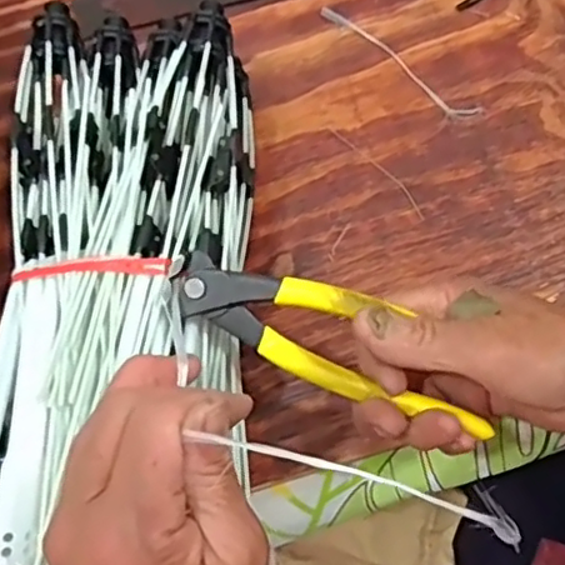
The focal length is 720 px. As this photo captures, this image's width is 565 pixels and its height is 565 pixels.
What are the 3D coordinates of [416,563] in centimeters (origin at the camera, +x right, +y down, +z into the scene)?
(11.3, 23.0, 58.0)

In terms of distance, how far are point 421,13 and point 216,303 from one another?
0.273 metres

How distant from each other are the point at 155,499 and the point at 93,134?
0.687ft

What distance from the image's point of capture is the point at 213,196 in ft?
1.247

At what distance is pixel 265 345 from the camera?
1.114ft

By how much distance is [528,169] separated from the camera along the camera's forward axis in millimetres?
430

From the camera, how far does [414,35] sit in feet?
1.554

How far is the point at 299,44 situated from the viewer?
0.485 metres

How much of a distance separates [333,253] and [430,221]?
2.47 inches

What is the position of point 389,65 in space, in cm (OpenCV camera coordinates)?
(7.3, -14.4, 46.8)

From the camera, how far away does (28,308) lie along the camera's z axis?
14.49 inches

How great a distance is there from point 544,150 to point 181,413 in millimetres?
290

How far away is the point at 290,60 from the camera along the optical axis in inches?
18.98

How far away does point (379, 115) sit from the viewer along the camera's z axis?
45.8 centimetres

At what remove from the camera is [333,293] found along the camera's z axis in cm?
33.0

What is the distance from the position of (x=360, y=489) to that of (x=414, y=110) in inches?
9.34

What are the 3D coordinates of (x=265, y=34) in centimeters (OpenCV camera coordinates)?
(-0.9, -16.9, 48.9)
